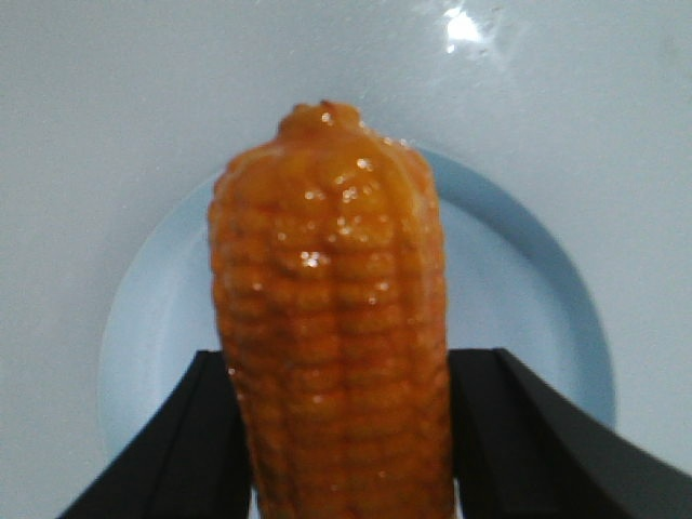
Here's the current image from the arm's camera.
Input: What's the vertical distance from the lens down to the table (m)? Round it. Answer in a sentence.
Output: It's 0.21 m up.
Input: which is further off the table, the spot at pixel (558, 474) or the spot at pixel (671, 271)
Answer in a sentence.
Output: It's the spot at pixel (558, 474).
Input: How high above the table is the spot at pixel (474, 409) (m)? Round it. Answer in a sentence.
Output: Its height is 0.12 m.
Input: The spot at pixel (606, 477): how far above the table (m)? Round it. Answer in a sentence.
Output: It's 0.14 m up.
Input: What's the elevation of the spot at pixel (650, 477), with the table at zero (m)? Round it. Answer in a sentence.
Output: It's 0.14 m up.
